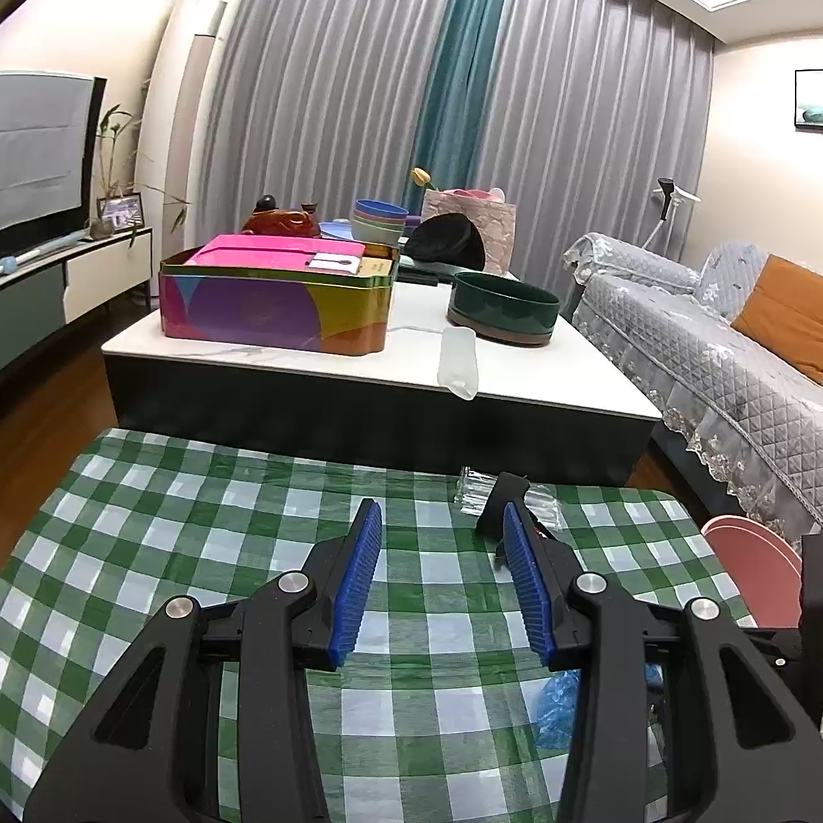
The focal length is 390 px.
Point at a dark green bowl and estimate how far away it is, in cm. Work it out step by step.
Position in the image: (502, 308)
Endpoints: (449, 296), (556, 323)
Apparent size = √((556 - 449)² + (323 - 296)²) = 110 px
Actual size ≈ 13.7 cm
Distance from the camera = focal length × actual size / apparent size = 390 × 13.7 / 110 = 48.6 cm
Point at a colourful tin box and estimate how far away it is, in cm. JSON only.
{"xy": [279, 302], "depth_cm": 31.9}
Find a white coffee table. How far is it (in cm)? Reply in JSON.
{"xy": [394, 372], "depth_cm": 34.2}
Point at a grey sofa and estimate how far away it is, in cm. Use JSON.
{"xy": [763, 378], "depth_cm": 69.0}
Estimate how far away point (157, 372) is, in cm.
30.1
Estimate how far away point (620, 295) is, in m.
1.342
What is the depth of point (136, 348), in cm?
29.3
